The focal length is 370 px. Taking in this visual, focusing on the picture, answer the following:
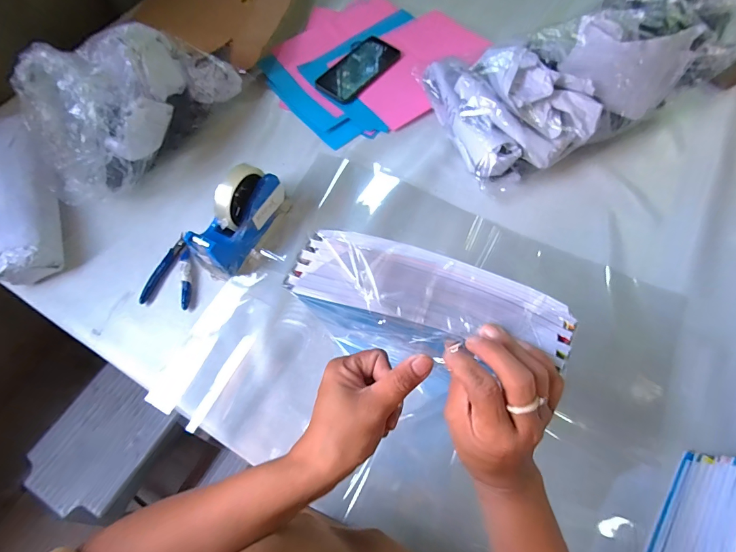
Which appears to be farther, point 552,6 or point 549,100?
point 552,6

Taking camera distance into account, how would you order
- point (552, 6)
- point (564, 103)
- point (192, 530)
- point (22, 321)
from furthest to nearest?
point (22, 321) → point (552, 6) → point (564, 103) → point (192, 530)

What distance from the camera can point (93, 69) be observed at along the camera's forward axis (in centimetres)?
49.3

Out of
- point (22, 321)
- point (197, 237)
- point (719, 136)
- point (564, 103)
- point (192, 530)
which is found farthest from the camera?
point (22, 321)

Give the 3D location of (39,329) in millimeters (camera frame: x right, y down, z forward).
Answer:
(-969, 158, 1091)

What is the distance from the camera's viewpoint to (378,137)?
0.65 metres

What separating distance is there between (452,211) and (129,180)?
19.98 inches

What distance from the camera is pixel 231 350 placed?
514 mm

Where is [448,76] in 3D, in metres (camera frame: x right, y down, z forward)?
(0.133, -0.330, 0.611)

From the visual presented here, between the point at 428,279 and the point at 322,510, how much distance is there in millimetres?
319

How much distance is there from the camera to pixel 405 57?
2.336ft

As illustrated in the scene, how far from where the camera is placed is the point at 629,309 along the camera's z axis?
0.52 meters

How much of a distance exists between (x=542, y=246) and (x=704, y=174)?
321 millimetres

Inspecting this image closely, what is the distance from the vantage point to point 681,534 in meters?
0.39

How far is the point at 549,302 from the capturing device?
27.1 centimetres

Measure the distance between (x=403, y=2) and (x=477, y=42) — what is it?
0.22 meters

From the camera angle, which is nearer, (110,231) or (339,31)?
(110,231)

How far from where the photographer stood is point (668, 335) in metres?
0.49

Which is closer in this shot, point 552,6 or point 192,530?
point 192,530

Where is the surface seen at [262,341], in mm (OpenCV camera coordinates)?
(-148, 92, 517)

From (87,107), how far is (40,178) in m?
0.19

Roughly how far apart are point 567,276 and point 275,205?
45.4 centimetres

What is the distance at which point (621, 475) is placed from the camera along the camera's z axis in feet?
1.62
